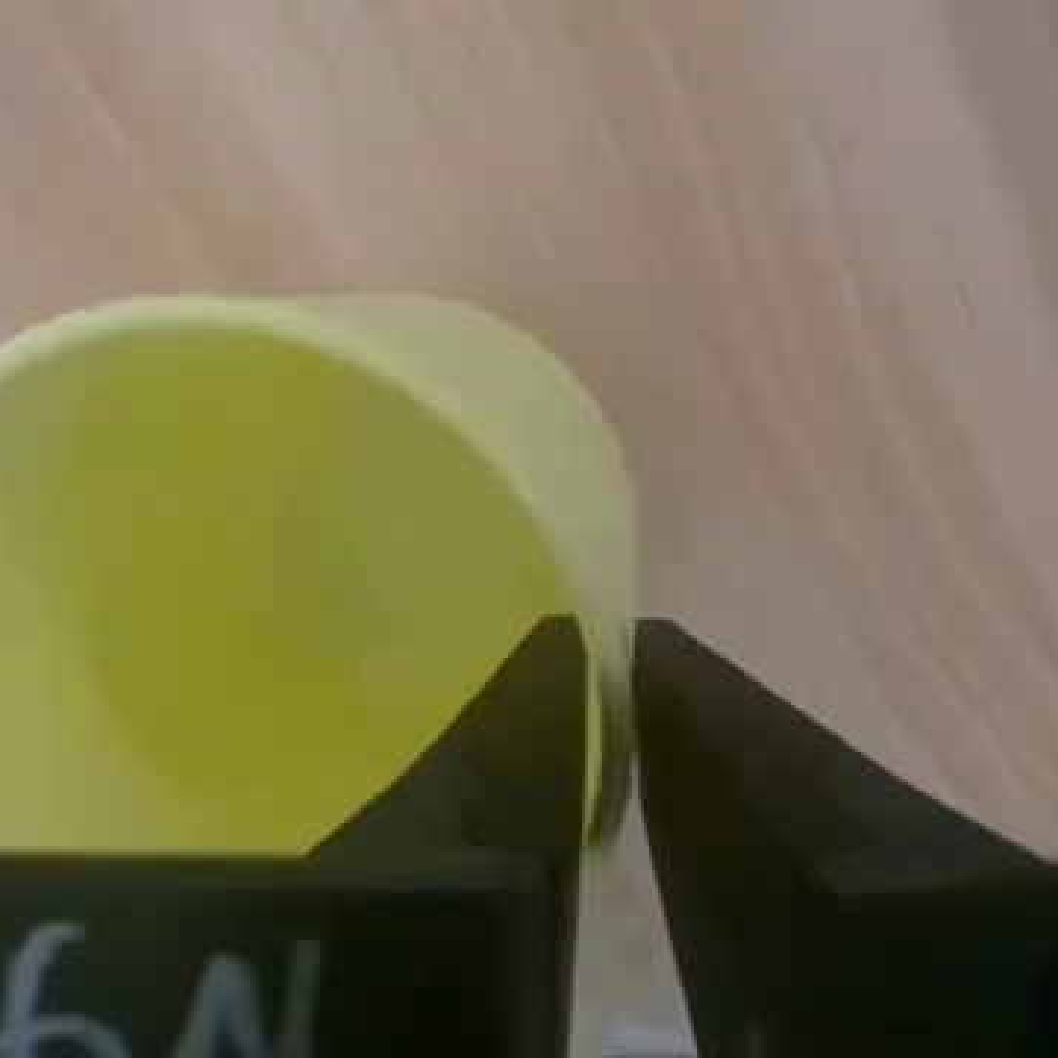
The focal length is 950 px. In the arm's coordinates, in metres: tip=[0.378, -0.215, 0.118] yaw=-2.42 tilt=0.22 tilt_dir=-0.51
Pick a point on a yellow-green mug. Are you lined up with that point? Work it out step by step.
Yellow-green mug: at (245, 509)
Spot straight below the gripper: (585, 522)
Gap right in the picture ≈ -0.056 m
Gap up in the picture ≈ 0.013 m
Picture right, in the arm's axes = (cos(yaw), sin(yaw)) = (cos(-2.42), sin(-2.42)) = (-0.751, -0.661)
Picture up, in the arm's axes = (-sin(yaw), cos(yaw)) = (0.661, -0.751)
Move = gap right × picture right + gap up × picture up = -0.056 × (-0.751, -0.661) + 0.013 × (0.661, -0.751) = (0.051, 0.027) m
Goal = tip + move = (0.378, -0.215) + (0.051, 0.027) = (0.429, -0.188) m
Length of the move = √(0.051² + 0.027²) = 0.058 m
Lined up (within 0.02 m)? 0.058 ≥ 0.02, so no
